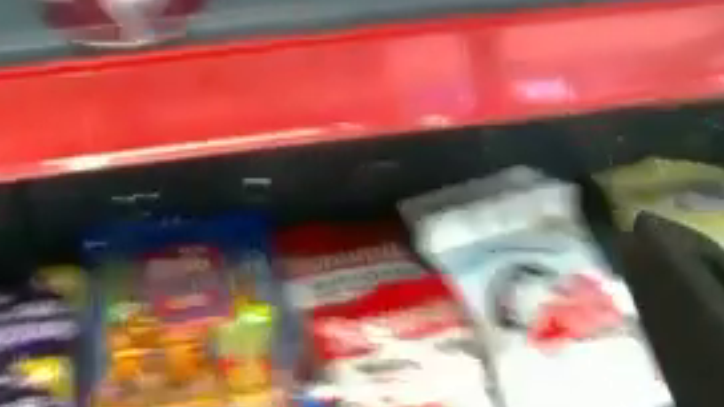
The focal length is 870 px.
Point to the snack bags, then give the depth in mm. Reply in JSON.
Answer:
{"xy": [177, 344], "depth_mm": 675}

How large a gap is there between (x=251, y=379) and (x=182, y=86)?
391 mm

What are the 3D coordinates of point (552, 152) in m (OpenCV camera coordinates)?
(0.177, -0.045, 0.880)

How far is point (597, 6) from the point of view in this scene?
0.355 metres

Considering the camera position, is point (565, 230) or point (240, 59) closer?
point (240, 59)

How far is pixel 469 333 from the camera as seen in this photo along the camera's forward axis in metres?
0.706

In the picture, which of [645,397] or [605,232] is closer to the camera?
[645,397]

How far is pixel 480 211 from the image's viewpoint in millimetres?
775

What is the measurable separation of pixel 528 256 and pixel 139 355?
33.4 cm

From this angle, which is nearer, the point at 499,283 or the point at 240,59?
the point at 240,59

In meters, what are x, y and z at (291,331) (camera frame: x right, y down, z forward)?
(-0.060, 0.106, 0.710)

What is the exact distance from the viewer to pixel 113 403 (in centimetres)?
63.4

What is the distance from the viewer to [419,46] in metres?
0.337

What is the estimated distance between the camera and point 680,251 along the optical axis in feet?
0.403

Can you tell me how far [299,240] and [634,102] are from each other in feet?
1.533

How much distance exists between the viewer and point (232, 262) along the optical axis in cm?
74.0

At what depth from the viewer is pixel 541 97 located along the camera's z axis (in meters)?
0.357

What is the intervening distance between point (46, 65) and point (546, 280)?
52.9cm
